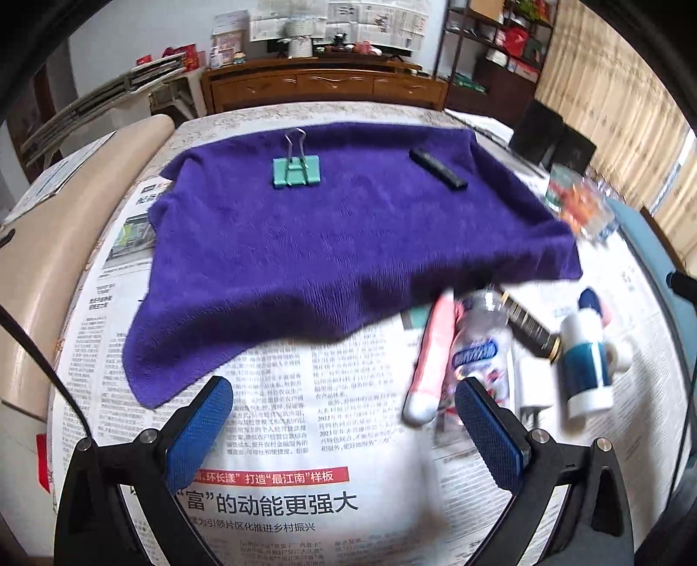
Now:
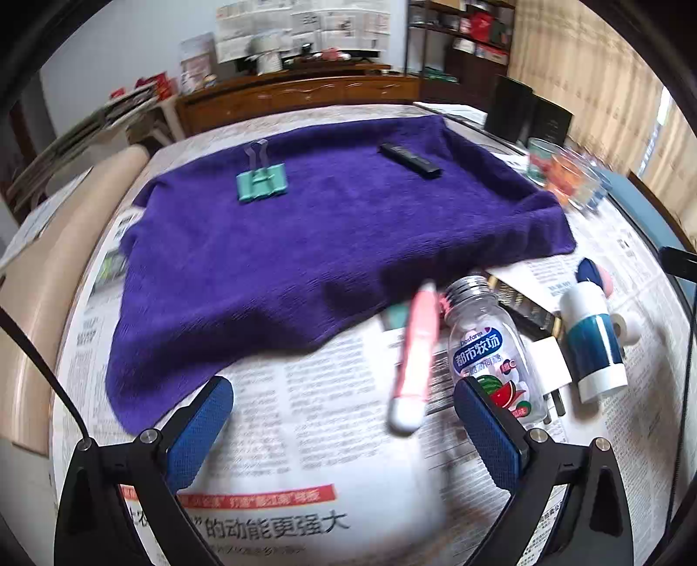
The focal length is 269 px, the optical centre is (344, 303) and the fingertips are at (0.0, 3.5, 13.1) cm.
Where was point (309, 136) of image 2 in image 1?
[346, 131]
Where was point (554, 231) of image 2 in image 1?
[564, 258]
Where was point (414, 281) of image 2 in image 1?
[437, 287]
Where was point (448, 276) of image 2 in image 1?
[466, 287]
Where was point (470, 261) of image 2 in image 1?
[487, 276]
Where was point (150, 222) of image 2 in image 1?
[181, 195]
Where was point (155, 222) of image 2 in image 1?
[186, 195]
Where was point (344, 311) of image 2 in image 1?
[371, 308]
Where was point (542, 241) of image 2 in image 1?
[552, 266]
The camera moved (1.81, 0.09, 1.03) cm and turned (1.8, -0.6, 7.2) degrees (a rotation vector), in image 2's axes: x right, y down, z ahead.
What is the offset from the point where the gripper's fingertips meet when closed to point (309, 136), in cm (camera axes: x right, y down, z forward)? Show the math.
Same point in image 1: (346, 131)
Lens distortion: too large to triangulate
Depth ≈ 24.4 cm
Right of the camera ≈ -3.7 cm
Down from the camera ≈ -17.8 cm
Offset = (right, down, depth) - fingertips = (-3.7, -17.8, 24.4) - (0.0, 3.5, 13.1) = (-3.7, -21.3, 11.3) cm
Between the fingers? no
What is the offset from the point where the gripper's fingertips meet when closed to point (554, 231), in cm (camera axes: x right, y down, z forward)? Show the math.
Same point in image 1: (564, 258)
Lens distortion: too large to triangulate
Depth ≈ 16.8 cm
Right of the camera ≈ 17.7 cm
Down from the camera ≈ -6.0 cm
Offset = (right, down, depth) - fingertips = (17.7, -6.0, 16.8) - (0.0, 3.5, 13.1) = (17.7, -9.5, 3.7) cm
Between the fingers? no
